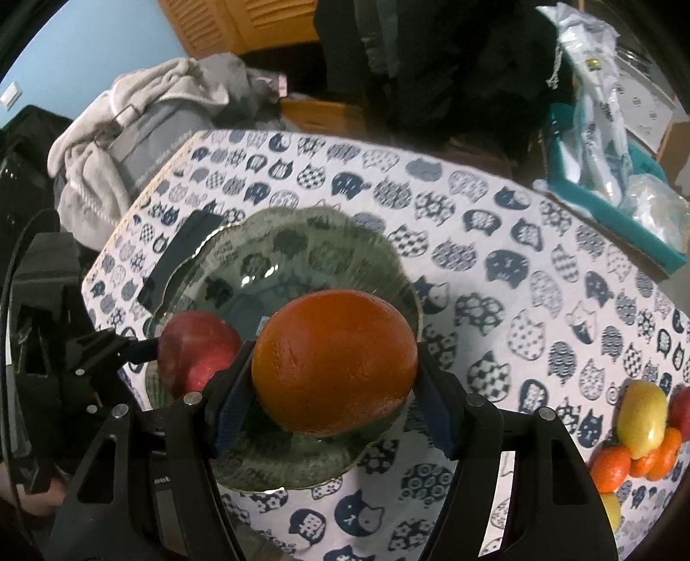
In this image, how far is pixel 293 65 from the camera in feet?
2.228

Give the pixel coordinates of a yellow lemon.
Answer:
[643, 417]

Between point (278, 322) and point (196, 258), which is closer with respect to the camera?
point (278, 322)

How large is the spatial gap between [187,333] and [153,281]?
8.36 inches

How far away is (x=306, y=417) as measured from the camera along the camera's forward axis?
0.080m

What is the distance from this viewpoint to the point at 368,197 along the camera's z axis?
277 mm

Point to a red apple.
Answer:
(682,406)

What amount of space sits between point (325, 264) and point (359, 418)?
0.635 feet

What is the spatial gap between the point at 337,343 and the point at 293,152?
31.9cm

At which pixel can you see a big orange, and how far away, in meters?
[334, 363], 0.077 meters

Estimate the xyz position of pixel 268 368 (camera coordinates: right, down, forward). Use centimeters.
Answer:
(-2.2, 3.0, 8.4)

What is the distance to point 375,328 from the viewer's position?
0.269 ft

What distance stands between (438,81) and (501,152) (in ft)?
1.074

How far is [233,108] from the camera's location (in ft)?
1.896

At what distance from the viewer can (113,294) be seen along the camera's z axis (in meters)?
0.312

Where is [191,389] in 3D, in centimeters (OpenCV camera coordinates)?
(-8.9, 6.9, 13.8)

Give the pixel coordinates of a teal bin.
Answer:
(611, 211)

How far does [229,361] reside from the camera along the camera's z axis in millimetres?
152

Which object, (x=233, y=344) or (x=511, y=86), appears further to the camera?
(x=511, y=86)

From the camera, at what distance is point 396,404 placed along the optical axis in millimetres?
87

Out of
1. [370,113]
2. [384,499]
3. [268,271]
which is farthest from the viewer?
[370,113]
